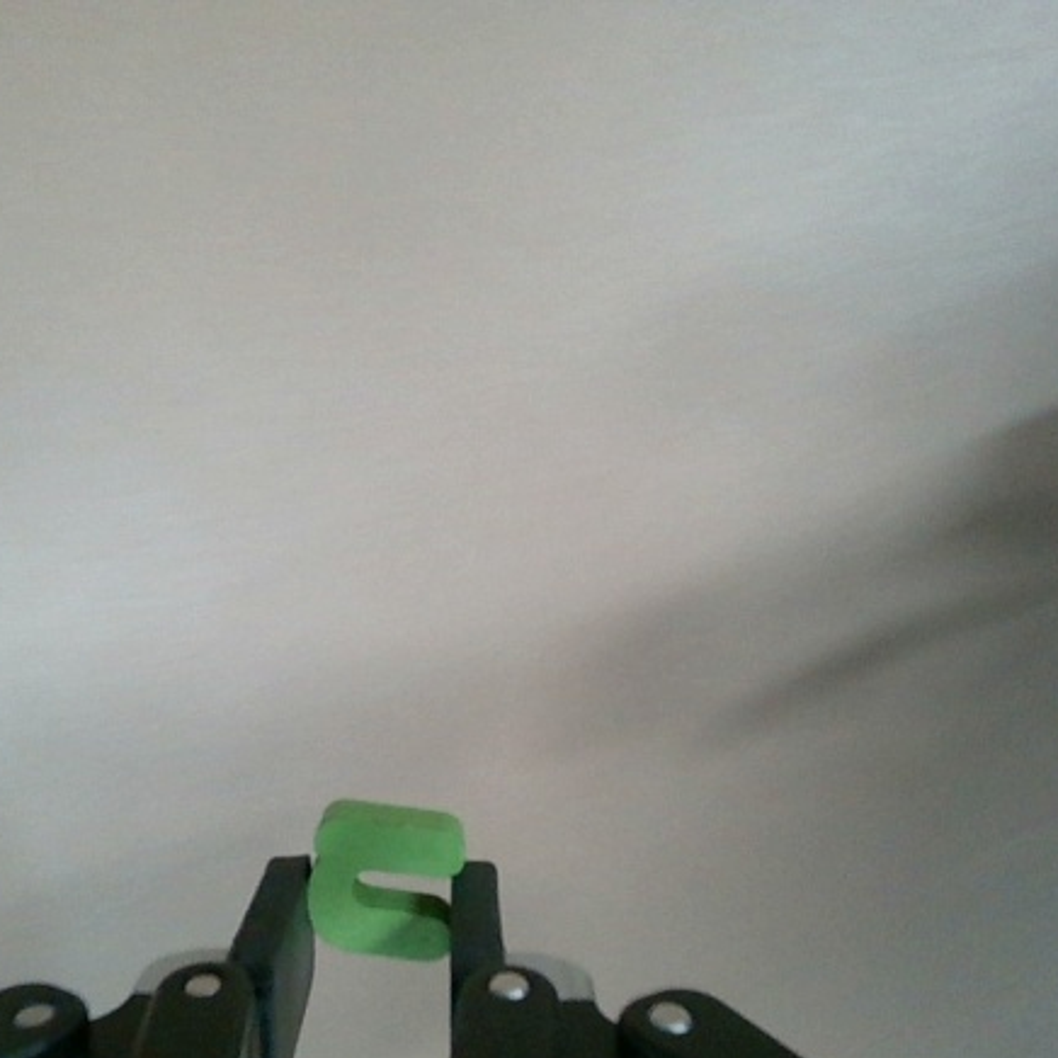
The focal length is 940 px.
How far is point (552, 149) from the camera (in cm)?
21.0
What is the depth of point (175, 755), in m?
0.248
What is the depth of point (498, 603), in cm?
23.0
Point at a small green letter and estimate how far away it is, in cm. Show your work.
Location: (389, 838)
Edges: (376, 957), (395, 805)
Span in pixels = √((395 − 376)² + (957 − 805)²) = 153 px
Physical span ≈ 2.4 cm
Distance = focal length × physical span ÷ span in pixels = 940 × 2.4 ÷ 153 = 14.7 cm
